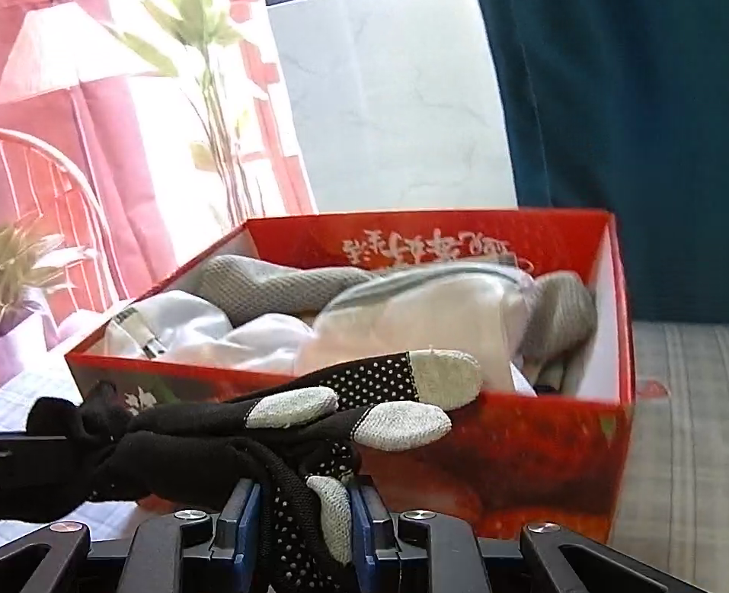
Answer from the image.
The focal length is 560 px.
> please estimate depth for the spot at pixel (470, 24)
Roughly 1.855 meters
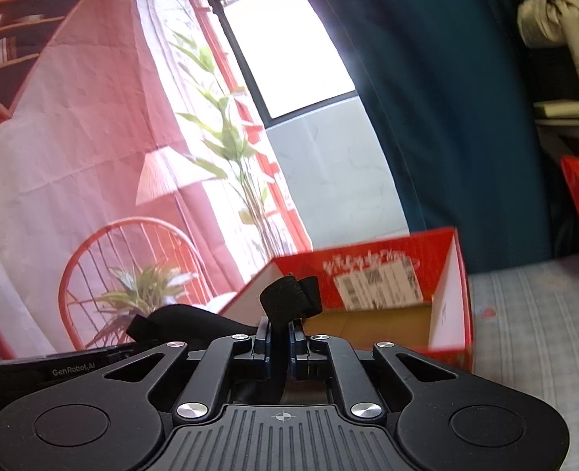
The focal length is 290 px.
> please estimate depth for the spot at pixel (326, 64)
Roughly 1.911 meters
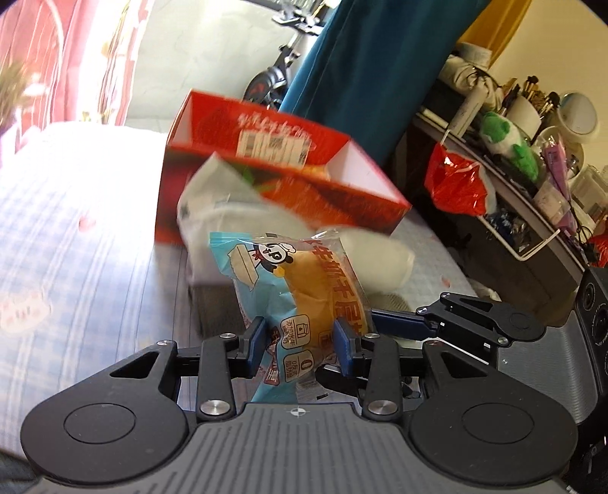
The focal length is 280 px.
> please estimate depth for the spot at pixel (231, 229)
Roughly 0.229 meters
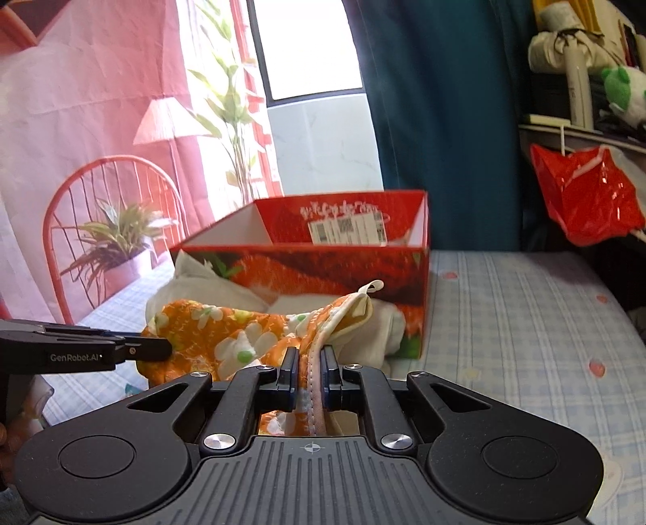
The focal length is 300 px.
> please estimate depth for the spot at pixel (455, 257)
Roughly 0.505 meters
